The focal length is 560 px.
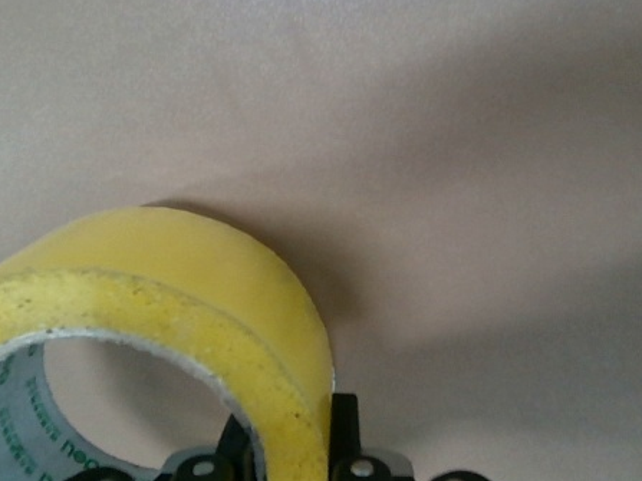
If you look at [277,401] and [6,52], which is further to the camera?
[6,52]

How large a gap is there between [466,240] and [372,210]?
0.088 ft

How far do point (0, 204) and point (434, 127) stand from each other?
0.146 metres

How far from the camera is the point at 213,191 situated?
16.8 centimetres

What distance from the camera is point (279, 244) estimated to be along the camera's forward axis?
168 mm

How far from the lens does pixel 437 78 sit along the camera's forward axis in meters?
0.138

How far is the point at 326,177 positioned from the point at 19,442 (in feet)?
0.365

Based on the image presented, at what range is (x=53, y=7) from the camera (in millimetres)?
159

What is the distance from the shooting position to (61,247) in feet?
0.412

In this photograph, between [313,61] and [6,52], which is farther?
[6,52]

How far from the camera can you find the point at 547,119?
13.3 cm

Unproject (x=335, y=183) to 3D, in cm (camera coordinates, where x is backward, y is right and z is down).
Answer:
(-15.7, 0.4, -1.6)

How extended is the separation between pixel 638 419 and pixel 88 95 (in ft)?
0.605

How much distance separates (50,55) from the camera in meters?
0.165

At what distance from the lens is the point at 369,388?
0.178 metres

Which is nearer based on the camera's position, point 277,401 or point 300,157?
point 277,401

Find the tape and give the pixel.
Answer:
(147, 309)

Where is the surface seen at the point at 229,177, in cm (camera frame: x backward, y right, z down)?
(-16.5, -2.7, -1.9)
